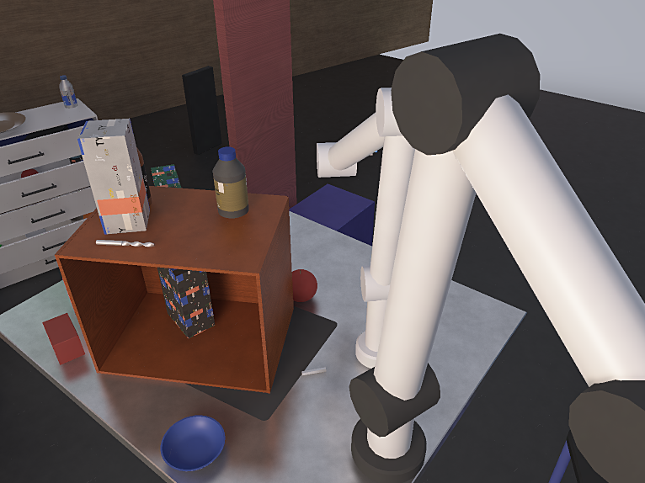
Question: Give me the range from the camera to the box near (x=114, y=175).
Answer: ~36.4 inches

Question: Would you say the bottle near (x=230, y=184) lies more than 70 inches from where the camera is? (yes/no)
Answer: no

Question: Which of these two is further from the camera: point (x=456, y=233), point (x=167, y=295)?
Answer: point (x=167, y=295)

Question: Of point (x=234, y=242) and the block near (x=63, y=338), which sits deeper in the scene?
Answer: the block near (x=63, y=338)

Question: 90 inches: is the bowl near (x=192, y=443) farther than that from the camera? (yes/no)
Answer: no

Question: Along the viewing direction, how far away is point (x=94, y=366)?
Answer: ~43.4 inches

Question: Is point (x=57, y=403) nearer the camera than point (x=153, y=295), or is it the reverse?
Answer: point (x=153, y=295)

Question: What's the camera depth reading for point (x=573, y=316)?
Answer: ~18.6 inches

